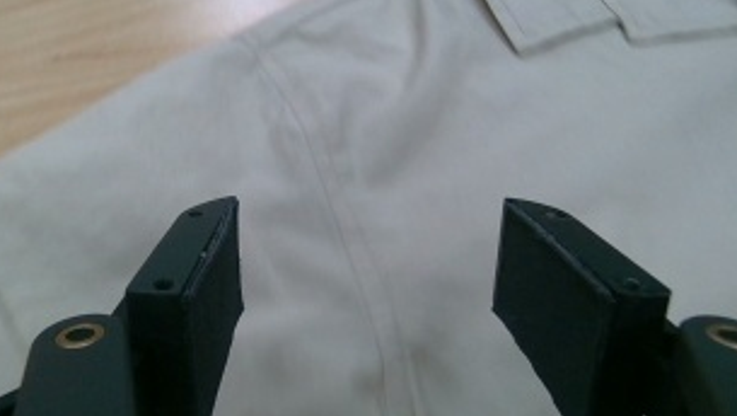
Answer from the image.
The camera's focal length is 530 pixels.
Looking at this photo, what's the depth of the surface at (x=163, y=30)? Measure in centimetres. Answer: Close to 19.3 cm.
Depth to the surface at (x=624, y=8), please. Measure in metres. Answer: About 0.210 m from the camera.
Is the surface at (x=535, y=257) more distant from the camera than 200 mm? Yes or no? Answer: no
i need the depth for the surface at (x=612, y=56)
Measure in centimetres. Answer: I'd say 19.5 cm.
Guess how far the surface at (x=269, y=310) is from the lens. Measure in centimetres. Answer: It's 13.4 cm away.
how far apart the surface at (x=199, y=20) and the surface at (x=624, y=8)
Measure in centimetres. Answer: approx 16.4 cm
